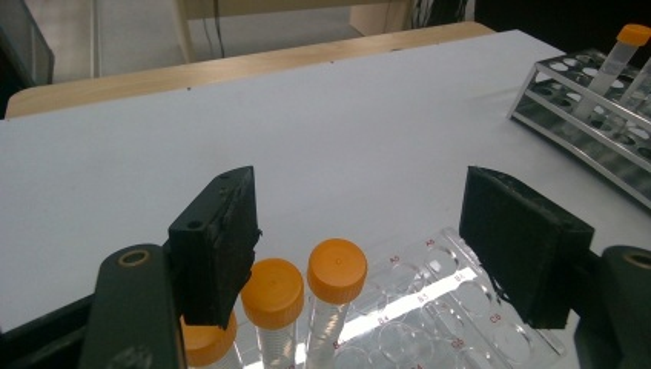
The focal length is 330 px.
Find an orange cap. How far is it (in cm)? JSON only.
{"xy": [338, 266], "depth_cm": 11.5}
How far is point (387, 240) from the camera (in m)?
0.273
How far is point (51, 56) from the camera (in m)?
1.636
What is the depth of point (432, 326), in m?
0.156
